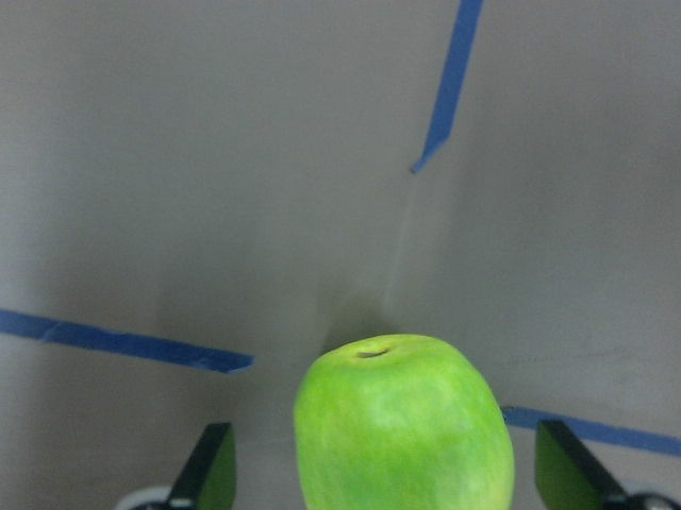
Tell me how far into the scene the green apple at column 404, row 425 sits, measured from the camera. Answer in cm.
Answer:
15.9 cm.
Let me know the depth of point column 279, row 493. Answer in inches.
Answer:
Estimated at 8.9 in.
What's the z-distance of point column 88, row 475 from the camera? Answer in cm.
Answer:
Estimated at 21.2 cm.
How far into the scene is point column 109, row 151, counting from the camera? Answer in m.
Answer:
Estimated at 0.196 m.
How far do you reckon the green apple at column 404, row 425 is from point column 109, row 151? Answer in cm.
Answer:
Around 15.3 cm, point to point.
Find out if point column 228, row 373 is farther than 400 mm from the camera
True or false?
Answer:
False.
